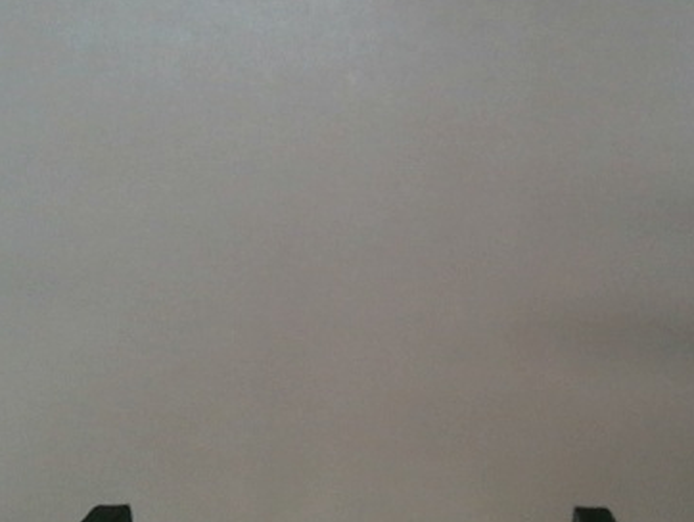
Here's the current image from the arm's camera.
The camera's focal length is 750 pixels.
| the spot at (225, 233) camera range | 65cm |
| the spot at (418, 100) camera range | 59cm |
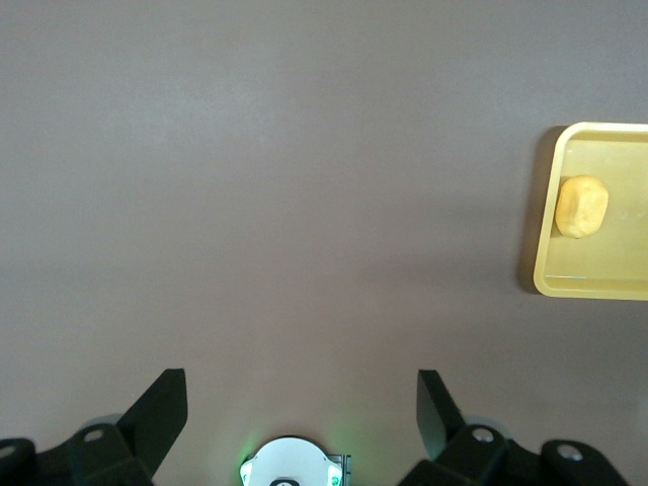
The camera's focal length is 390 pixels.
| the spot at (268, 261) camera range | 62cm |
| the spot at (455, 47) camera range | 54cm |
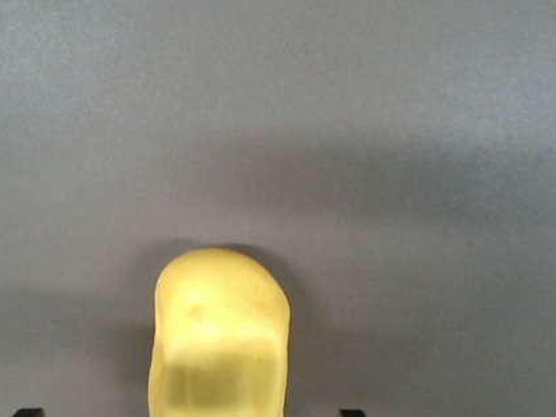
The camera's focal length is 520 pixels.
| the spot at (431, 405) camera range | 22cm |
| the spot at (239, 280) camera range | 18cm |
